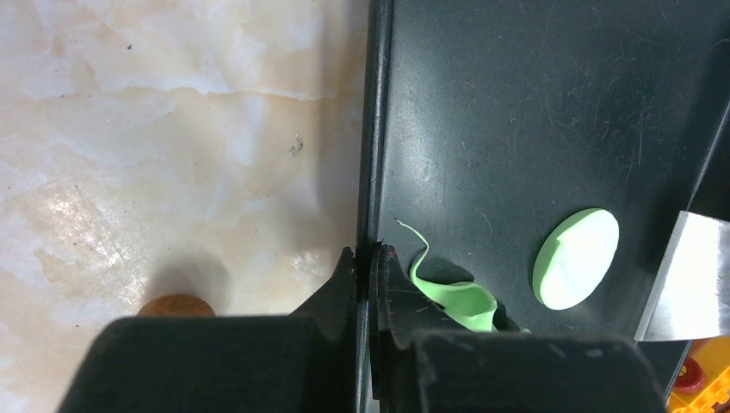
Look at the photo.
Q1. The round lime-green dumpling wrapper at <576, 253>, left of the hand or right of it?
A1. right

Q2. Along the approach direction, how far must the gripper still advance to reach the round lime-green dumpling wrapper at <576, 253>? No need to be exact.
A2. 31 mm

